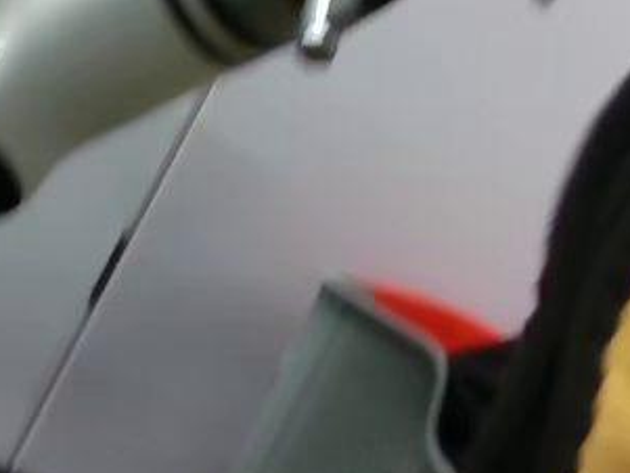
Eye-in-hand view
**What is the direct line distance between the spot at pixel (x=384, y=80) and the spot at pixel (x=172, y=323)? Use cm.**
16.6

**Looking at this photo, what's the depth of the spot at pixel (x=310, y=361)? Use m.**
0.488

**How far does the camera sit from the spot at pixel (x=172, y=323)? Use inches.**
25.6

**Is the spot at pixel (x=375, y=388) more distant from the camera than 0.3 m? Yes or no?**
yes

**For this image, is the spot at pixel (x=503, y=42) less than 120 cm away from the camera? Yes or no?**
yes

